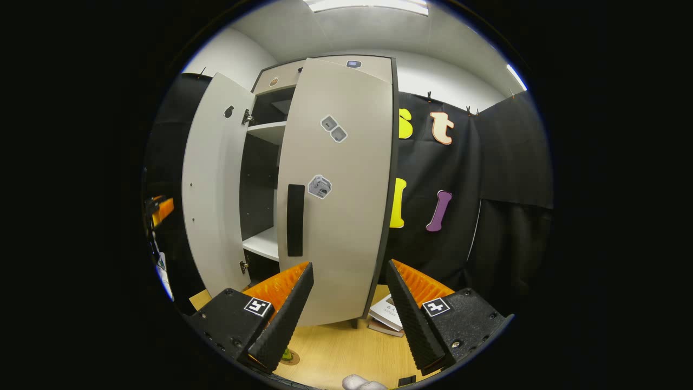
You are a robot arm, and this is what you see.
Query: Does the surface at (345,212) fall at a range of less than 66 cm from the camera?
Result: Yes.
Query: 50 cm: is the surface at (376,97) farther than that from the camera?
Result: No.
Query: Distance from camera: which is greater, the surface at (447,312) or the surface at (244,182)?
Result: The surface at (244,182), by depth.
